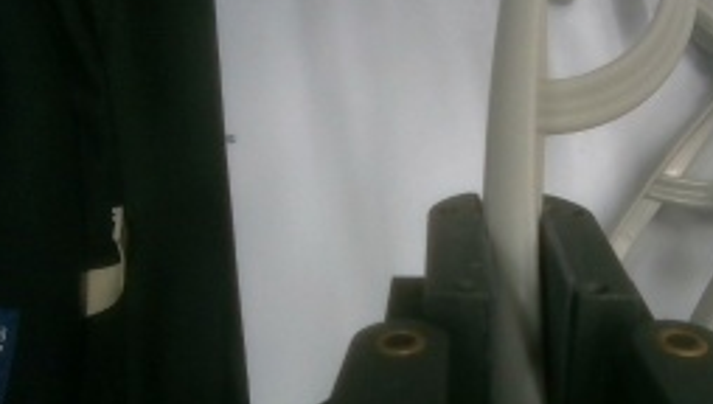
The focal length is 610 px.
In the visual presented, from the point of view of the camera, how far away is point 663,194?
0.188 meters

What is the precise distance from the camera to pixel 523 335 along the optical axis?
83 mm

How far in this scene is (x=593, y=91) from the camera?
0.112 metres

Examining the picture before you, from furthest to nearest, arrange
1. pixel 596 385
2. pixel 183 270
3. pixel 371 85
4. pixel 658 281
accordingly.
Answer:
pixel 183 270, pixel 371 85, pixel 658 281, pixel 596 385

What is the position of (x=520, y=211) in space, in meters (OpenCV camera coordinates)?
(0.025, 0.002, 0.092)

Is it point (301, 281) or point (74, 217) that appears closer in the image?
point (301, 281)

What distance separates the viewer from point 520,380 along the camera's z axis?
0.081m

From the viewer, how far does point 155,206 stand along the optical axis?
0.281 meters

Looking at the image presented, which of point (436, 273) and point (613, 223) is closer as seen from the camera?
point (436, 273)

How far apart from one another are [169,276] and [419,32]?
15.0cm

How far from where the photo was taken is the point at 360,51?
218mm

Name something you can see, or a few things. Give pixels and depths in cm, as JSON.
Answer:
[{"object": "curled hook", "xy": [638, 63], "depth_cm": 12.1}]

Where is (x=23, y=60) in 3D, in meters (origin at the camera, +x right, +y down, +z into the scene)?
(-0.142, -0.062, 0.288)

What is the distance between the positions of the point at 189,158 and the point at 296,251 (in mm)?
100

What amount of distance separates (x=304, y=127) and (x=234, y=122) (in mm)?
24

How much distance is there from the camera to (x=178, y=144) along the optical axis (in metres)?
0.283

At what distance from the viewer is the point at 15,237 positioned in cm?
26.9

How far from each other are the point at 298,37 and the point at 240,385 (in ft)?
0.391
